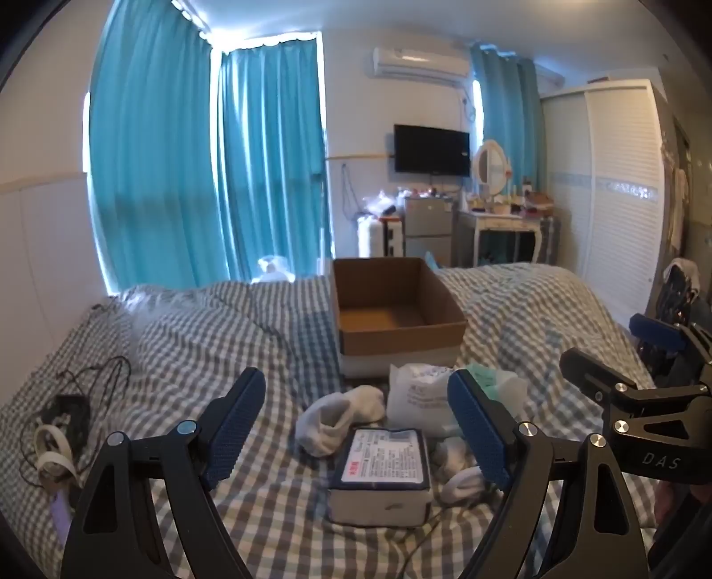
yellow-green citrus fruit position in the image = no yellow-green citrus fruit in view
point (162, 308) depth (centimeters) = 56.2
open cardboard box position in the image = (395, 311)
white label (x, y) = (382, 472)
